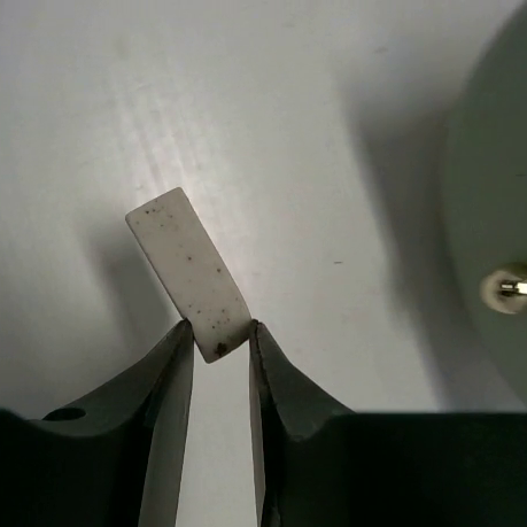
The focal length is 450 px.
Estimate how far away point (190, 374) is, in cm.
14.8
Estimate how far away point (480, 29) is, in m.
0.252
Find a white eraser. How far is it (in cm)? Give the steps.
Location: (188, 272)
Edges: (151, 200), (235, 348)
Size in pixels = sqrt((235 - 151)**2 + (348 - 200)**2) = 170 px
True size ~ 5.3 cm
Depth = focal length * true size / size in pixels = 450 * 5.3 / 170 = 14.0 cm
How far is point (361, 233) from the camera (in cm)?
23.4
